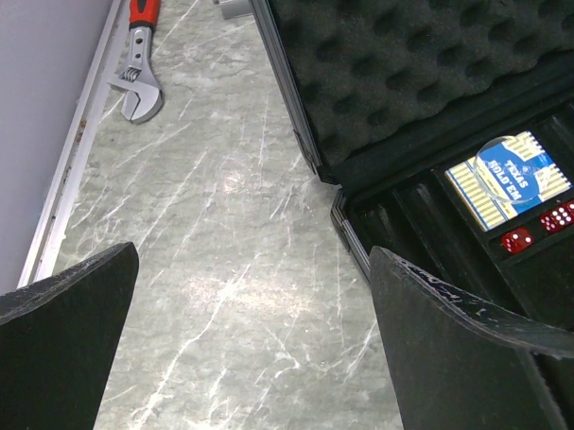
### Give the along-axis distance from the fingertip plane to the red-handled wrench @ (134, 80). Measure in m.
About 0.32 m, forward only.

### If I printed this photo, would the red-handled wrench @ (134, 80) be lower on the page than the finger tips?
No.

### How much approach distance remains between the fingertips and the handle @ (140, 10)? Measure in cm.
Still 40 cm.

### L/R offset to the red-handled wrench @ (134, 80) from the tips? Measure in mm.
Should be 150 mm to the left.

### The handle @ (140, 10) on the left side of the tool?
Yes.

